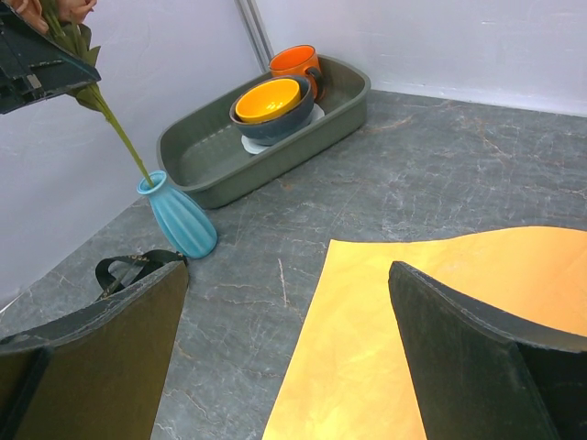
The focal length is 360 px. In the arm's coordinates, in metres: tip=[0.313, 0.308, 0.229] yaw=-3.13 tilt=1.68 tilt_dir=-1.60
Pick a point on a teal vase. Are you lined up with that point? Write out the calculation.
Teal vase: at (179, 218)
Where the gripper would land if lowered straight down: (366, 424)
Offset right in the picture ≈ -0.182 m
Offset up in the picture ≈ 0.230 m
Picture right, in the arm's axes = (cos(yaw), sin(yaw)) = (cos(-3.13), sin(-3.13)) = (-1.000, -0.012)
Picture up, in the arm's axes = (-sin(yaw), cos(yaw)) = (0.012, -1.000)
Move = offset right × picture right + offset up × picture up = -0.182 × (-1.000, -0.012) + 0.230 × (0.012, -1.000) = (0.185, -0.228) m
Goal = tip + move = (0.313, 0.308) + (0.185, -0.228) = (0.498, 0.080) m
Length of the move = √(0.185² + (-0.228)²) = 0.294 m
Lined up (within 0.02 m)? 0.294 ≥ 0.02, so no
